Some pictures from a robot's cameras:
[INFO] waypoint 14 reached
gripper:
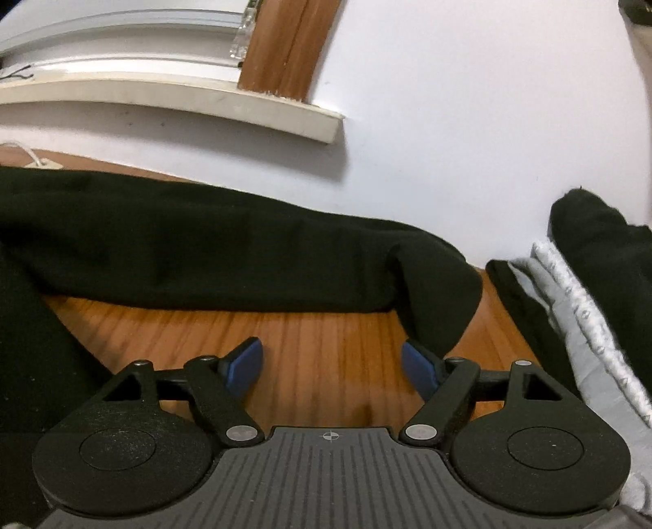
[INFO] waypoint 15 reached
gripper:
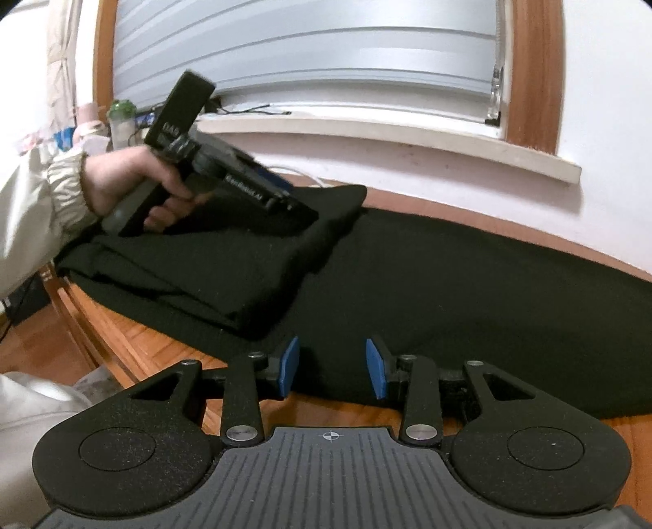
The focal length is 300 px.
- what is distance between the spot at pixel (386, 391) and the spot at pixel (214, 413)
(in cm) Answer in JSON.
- {"estimate_cm": 7.5}
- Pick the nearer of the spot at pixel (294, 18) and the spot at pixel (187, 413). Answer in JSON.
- {"estimate": "spot at pixel (187, 413)"}
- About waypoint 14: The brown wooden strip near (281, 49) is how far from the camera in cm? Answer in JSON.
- {"estimate_cm": 21.5}
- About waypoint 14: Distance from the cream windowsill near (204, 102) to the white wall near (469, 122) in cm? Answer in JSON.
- {"estimate_cm": 24.2}
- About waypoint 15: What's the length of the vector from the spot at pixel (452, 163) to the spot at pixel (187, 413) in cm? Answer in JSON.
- {"estimate_cm": 44.9}
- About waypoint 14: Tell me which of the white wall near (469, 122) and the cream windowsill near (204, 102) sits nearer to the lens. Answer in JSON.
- {"estimate": "cream windowsill"}
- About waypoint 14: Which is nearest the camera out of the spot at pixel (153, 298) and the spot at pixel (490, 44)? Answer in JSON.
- {"estimate": "spot at pixel (153, 298)"}
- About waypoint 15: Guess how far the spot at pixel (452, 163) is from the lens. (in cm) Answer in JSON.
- {"estimate_cm": 40.6}
